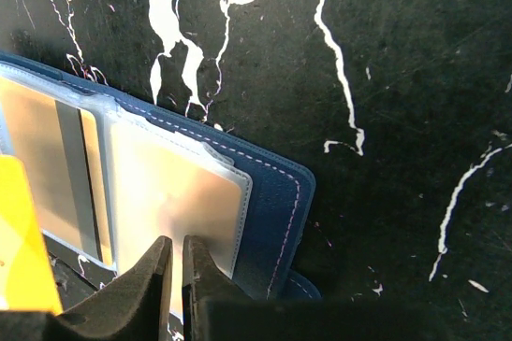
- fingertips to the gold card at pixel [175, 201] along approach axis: 0.01 meters
